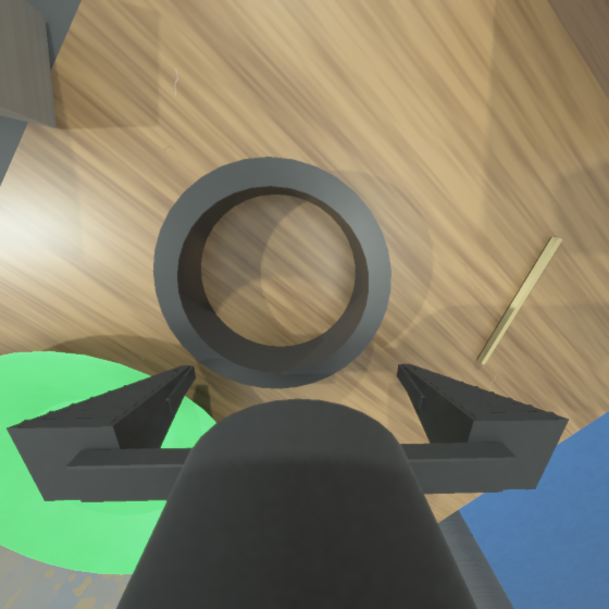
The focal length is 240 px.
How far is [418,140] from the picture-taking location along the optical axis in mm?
100

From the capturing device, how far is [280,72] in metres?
0.091

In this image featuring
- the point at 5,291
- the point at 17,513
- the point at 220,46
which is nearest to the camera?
the point at 220,46

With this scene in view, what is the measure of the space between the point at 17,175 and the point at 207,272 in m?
0.085

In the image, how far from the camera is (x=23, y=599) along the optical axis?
286 mm

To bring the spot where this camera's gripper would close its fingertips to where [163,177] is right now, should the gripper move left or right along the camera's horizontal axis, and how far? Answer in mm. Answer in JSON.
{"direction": "left", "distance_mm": 57}

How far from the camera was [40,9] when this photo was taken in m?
0.084

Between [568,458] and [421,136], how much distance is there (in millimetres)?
2258

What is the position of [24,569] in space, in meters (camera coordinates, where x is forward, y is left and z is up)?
(0.305, 0.362, -0.342)

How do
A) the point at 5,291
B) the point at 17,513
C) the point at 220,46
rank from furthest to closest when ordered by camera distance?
1. the point at 17,513
2. the point at 5,291
3. the point at 220,46

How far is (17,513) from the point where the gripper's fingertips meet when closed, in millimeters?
205

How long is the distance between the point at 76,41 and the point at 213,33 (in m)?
0.050

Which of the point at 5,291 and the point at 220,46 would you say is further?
the point at 5,291

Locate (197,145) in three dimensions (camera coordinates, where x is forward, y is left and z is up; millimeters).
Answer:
(98, 45, 66)

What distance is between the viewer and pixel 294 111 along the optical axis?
3.75 inches

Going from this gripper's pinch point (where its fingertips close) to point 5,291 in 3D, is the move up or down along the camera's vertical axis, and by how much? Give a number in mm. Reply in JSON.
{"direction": "up", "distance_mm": 40}

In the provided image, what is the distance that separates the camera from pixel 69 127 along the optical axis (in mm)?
95

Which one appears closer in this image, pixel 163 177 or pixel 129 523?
pixel 163 177

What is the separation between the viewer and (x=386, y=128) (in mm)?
98

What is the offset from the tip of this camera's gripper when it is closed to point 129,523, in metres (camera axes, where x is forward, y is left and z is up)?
(0.043, 0.117, -0.118)

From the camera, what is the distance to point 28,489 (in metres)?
0.149

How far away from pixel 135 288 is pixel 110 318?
0.073ft

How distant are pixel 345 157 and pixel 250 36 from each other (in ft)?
0.177

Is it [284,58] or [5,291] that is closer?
[284,58]

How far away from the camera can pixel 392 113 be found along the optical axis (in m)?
0.096

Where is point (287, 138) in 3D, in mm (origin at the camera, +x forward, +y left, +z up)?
(98, 7, 69)

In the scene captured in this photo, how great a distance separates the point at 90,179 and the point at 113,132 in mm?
22
